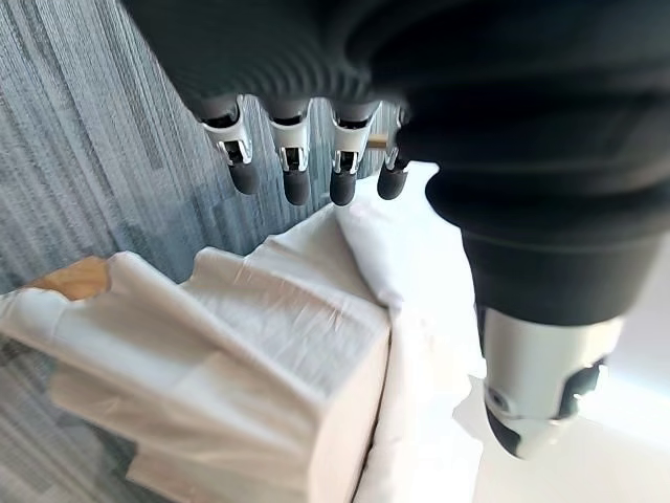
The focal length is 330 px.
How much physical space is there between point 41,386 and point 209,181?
55.6 centimetres

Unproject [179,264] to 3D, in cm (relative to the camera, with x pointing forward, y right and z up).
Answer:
(84.0, -41.9, 1.2)

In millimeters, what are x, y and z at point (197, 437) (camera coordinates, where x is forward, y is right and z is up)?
(398, -177, -204)

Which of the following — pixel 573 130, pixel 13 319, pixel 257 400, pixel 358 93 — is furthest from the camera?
pixel 13 319

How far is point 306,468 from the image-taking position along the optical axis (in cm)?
38.0

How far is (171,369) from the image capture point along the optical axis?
403 millimetres

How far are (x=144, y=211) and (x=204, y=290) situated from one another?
33.4 centimetres

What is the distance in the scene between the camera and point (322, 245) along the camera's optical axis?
2.152ft

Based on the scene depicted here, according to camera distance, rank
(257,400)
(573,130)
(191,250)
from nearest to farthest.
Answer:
1. (573,130)
2. (257,400)
3. (191,250)

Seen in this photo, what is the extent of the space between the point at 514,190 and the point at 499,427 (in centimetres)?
7.3

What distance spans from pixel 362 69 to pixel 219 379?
0.413 metres

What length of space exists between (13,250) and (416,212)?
0.737 metres

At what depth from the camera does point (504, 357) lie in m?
0.082

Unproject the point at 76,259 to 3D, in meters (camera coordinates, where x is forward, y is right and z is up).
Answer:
(0.637, -0.517, 0.019)

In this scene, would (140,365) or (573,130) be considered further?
(140,365)

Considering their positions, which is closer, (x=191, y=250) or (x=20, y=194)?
(x=20, y=194)

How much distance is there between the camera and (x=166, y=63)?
7.5 centimetres

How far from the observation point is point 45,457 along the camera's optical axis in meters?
0.675

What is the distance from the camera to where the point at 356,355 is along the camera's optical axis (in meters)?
0.446

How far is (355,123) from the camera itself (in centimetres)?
13.6

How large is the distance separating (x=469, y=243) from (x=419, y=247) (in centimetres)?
55.4

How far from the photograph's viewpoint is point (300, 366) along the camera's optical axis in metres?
0.423

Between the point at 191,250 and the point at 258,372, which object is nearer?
the point at 258,372
